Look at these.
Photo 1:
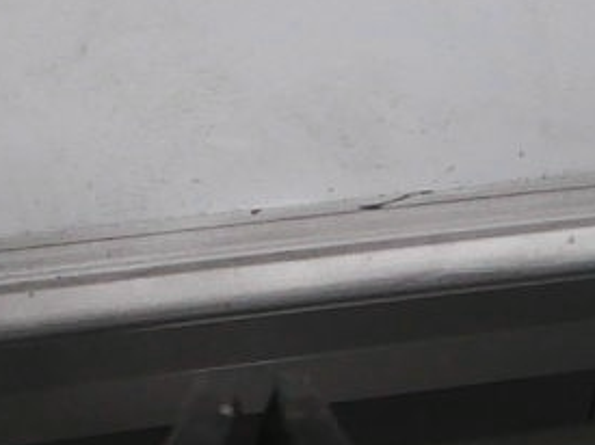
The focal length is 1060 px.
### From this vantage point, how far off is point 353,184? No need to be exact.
21 cm

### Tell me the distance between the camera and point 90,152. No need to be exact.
20 cm

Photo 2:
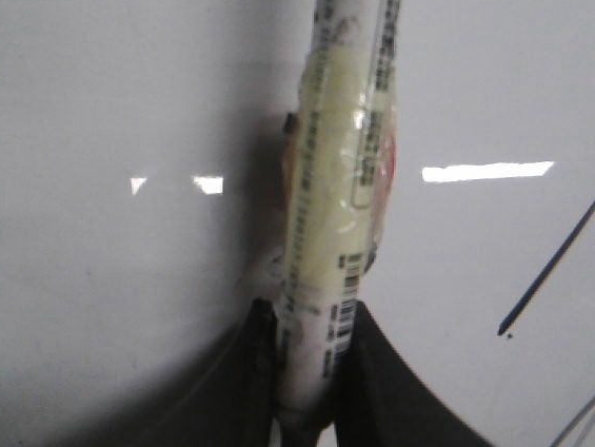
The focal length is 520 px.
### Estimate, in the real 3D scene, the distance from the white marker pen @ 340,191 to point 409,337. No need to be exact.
6 cm

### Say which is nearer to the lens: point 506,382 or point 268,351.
Point 268,351

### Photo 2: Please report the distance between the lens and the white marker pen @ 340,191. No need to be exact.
8 cm

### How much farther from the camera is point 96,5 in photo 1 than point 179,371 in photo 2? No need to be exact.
9 cm

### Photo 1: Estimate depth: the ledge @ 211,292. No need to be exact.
20 cm

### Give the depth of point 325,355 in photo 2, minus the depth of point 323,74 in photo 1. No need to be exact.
-12 cm

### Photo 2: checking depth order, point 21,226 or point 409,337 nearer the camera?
Point 21,226

